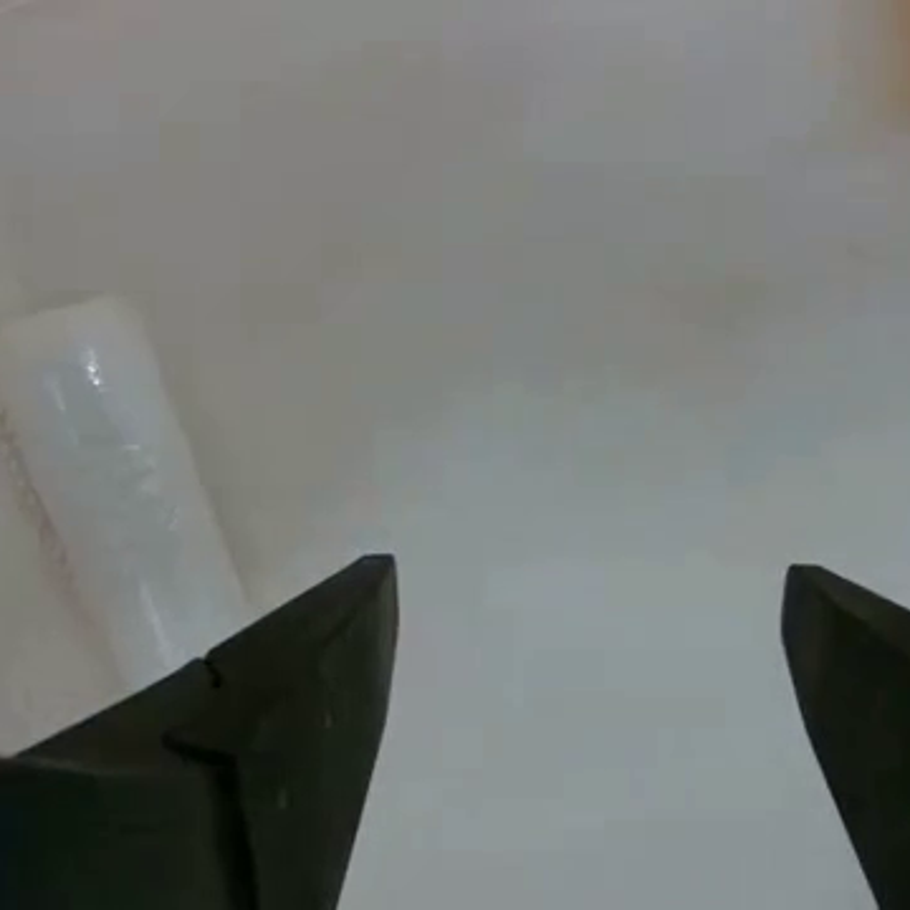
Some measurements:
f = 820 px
- the white tube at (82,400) left-right relation to gripper: Left
- fingertip approach distance the white tube: 0.044 m
- Up/down (gripper camera) from the tool axis to the white tube: Up
